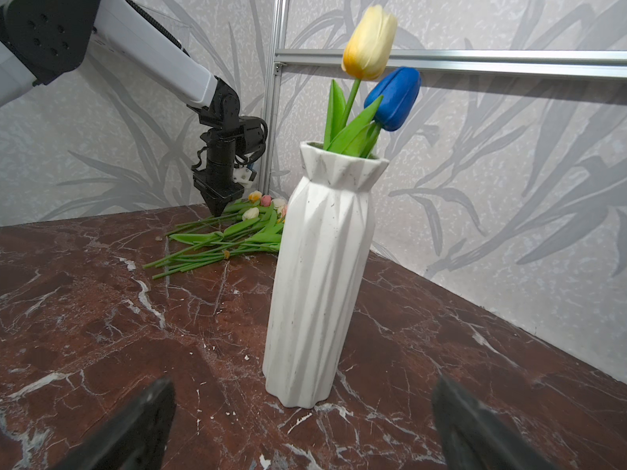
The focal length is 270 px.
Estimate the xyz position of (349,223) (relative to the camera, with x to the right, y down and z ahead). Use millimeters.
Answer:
(27, -8, 205)

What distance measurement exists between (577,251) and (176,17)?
91.2 centimetres

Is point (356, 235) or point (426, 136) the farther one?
point (426, 136)

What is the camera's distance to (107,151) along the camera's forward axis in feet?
1.950

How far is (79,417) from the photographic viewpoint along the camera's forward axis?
226mm

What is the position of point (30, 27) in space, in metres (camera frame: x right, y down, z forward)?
(-0.282, -0.194, 0.253)

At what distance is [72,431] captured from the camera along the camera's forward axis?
21.6 cm

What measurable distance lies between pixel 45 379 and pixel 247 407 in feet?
0.656

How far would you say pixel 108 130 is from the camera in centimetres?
58.3

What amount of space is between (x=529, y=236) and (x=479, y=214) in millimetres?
85

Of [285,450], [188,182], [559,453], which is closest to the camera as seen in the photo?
[285,450]

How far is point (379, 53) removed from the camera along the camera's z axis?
190 millimetres

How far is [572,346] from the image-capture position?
0.481m

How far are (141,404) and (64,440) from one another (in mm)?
236

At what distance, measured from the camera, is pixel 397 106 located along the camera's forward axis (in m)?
0.197

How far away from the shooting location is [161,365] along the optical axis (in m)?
0.286

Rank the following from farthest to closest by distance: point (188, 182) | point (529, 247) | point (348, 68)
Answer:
1. point (188, 182)
2. point (529, 247)
3. point (348, 68)

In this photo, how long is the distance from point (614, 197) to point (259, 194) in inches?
27.65

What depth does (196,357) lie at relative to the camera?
0.305 metres

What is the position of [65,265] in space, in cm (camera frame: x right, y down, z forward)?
(-38.7, 4.5, 39.5)

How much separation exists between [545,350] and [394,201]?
14.52 inches

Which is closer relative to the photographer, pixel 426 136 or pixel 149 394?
pixel 149 394

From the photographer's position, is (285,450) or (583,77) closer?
(285,450)
